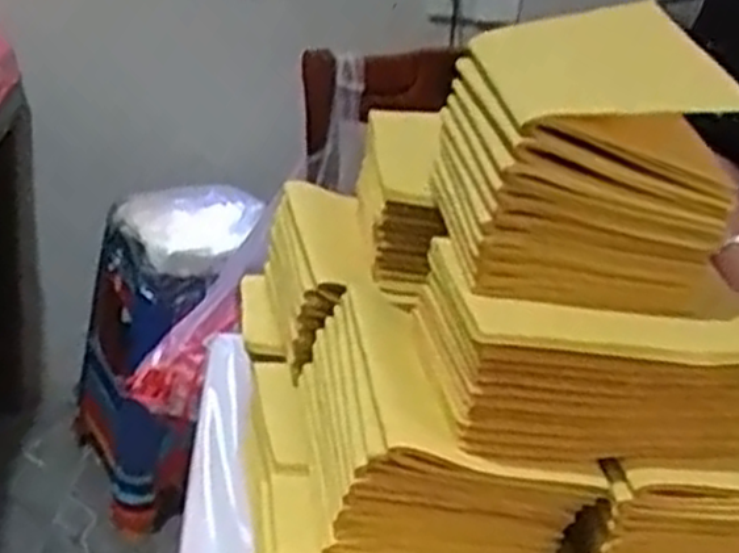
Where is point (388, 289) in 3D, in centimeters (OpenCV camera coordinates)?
(1.2, 0.8, 65.7)

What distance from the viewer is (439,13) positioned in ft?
6.630

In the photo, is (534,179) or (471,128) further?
(471,128)

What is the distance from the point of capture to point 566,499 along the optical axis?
1.692 feet

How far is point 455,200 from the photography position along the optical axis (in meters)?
0.565

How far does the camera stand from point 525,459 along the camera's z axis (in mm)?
509

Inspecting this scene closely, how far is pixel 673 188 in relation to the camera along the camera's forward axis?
1.622 ft

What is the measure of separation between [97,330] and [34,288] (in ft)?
0.588

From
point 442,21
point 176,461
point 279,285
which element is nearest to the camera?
point 279,285

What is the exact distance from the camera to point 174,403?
4.609 ft

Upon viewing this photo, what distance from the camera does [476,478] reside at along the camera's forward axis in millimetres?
502

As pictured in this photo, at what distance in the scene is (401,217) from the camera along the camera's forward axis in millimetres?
640

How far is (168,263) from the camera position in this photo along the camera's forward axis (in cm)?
174.3

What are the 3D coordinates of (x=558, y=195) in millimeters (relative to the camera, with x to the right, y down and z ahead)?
(88, -38, 488)

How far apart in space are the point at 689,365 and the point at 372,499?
16.5 cm

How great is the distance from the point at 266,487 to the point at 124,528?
1.501 meters

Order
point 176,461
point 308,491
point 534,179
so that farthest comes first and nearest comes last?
point 176,461
point 308,491
point 534,179

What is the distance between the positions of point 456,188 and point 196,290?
122.7 centimetres

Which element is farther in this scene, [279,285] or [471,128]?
[279,285]

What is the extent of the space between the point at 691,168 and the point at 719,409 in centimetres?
12.0

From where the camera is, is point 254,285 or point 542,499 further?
point 254,285

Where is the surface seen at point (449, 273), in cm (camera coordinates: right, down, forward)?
(4.1, -0.1, 54.1)

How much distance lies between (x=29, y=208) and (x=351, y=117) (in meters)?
1.055
